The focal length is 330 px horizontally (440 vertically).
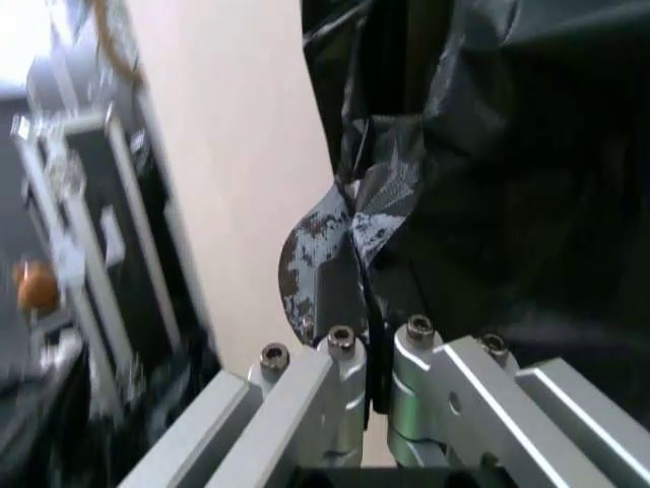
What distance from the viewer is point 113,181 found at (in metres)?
1.003

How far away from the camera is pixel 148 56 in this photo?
0.599 meters

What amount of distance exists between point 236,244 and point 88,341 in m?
0.667

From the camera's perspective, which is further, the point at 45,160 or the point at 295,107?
the point at 45,160

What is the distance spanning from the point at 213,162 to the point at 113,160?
64.5cm

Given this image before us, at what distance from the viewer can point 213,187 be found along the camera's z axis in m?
0.574

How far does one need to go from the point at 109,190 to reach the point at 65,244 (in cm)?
16.3

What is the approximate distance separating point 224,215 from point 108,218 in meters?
0.630

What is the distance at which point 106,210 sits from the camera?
984mm

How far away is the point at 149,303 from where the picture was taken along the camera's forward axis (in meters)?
1.067

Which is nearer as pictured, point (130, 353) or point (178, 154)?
point (178, 154)

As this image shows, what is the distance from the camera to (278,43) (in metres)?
0.404

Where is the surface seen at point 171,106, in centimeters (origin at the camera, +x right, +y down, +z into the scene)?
(-27.2, -18.8, 59.5)

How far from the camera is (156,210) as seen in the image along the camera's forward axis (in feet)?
3.815

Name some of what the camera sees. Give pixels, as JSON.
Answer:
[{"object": "film", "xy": [488, 183]}]

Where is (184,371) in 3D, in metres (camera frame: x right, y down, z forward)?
(-0.442, 0.307, 1.060)

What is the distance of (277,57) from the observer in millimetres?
412

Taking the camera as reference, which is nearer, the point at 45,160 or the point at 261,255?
the point at 261,255
